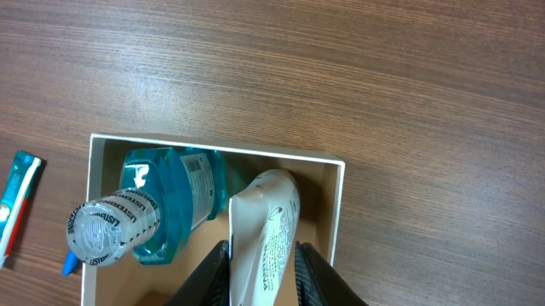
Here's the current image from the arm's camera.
In a left-to-right mirrored copy of this picture, which half holds the toothpaste tube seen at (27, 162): left or right?

right

Which way does the toothpaste tube travel if it's shoved inward, toward the photo's middle, left or right?

right

Which way, left or right, should the robot turn its wrist to bring the bottle seen at (174, 192) to the middle of the picture?

left

A gripper starting at the camera moves straight at a fixed speed. Which of the toothpaste tube or the bottle seen at (174, 192) takes less time to reach?

the bottle

